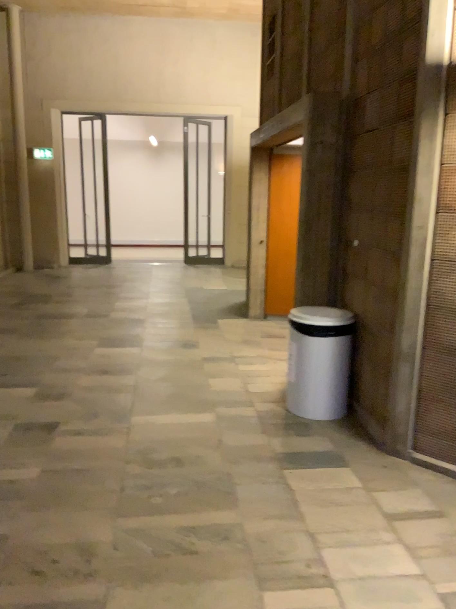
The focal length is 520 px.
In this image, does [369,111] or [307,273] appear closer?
[369,111]

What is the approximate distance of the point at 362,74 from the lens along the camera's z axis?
359 cm

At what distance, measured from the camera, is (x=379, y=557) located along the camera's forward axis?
2263mm

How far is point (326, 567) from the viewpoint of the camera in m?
2.19

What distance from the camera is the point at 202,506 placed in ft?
8.53

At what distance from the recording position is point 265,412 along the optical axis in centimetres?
375

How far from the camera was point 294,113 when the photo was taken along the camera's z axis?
4.27 metres

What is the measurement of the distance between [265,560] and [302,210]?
2.50m

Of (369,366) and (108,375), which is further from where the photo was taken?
(108,375)

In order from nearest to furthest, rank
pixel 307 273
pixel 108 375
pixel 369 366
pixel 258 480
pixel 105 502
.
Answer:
pixel 105 502 → pixel 258 480 → pixel 369 366 → pixel 307 273 → pixel 108 375

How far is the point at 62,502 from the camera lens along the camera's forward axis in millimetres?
2605

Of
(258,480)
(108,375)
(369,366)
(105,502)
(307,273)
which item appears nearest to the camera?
(105,502)

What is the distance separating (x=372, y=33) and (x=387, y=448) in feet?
8.82

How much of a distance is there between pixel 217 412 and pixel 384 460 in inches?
47.2

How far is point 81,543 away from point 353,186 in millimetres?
2877

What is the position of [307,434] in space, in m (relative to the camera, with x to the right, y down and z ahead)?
(0.52, 0.85, 3.43)

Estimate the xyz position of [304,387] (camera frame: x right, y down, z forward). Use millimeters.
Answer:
(532, 578, 3622)

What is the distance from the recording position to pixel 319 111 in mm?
3787

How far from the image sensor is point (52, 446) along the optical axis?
316 cm

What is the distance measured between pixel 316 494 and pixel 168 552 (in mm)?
863

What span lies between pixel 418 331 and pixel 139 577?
190 centimetres

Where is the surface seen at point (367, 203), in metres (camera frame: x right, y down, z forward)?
(0.95, -0.68, 3.52)
